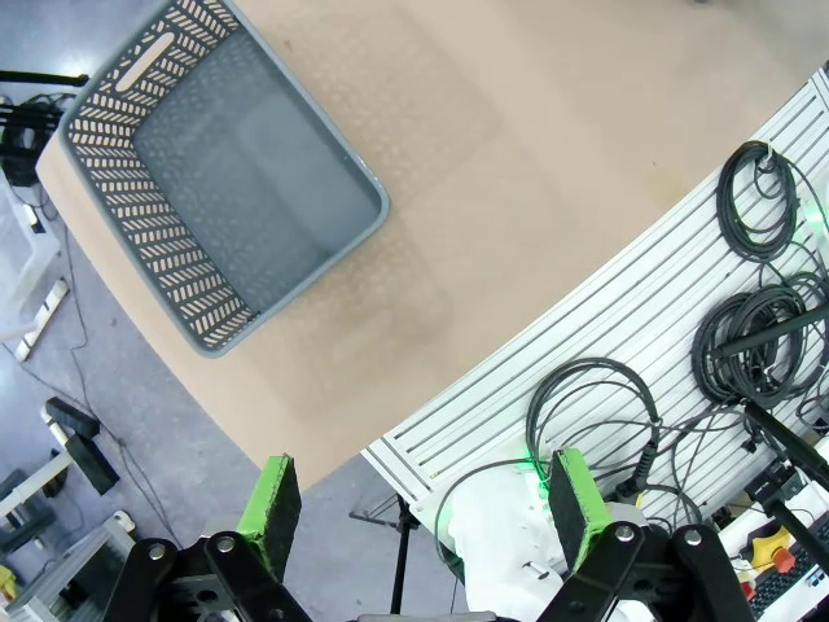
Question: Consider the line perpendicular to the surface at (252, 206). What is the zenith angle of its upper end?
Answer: 0°

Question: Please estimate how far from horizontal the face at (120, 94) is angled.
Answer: 87°

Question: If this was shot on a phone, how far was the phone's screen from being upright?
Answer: 76°

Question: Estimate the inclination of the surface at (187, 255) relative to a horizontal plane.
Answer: 87°

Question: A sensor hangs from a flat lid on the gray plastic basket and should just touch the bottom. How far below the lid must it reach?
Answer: 11.5 centimeters

